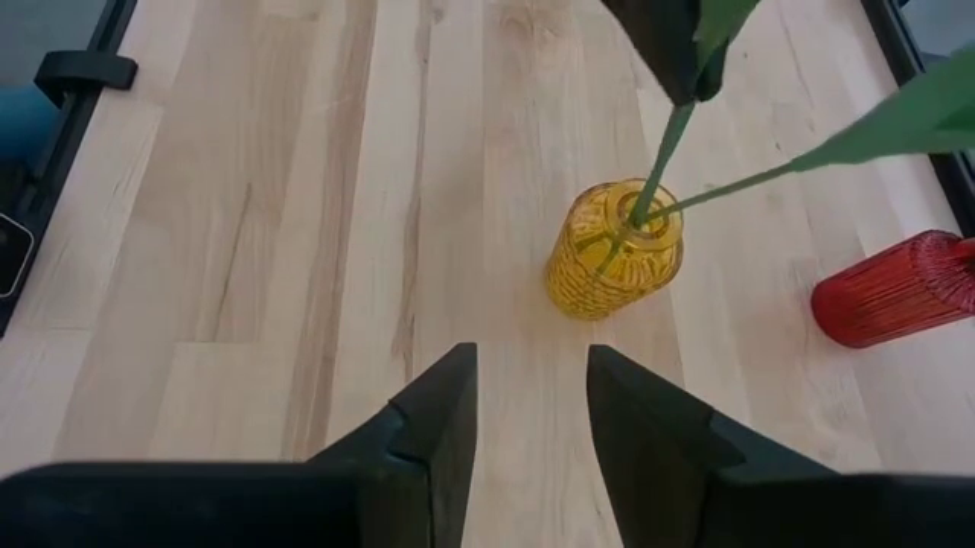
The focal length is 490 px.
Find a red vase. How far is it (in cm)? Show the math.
Pixel: (901, 286)
Edges: (886, 250), (910, 333)
Span in pixels = √((910 − 886)² + (333 − 250)²) = 86 px
Physical span ≈ 6.0 cm
Depth = focal length × physical span ÷ span in pixels = 490 × 6.0 ÷ 86 = 34.2 cm
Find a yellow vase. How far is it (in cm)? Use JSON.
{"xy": [613, 250], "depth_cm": 26.4}
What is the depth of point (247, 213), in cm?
33.4
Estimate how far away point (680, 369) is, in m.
0.34
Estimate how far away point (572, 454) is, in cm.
31.0
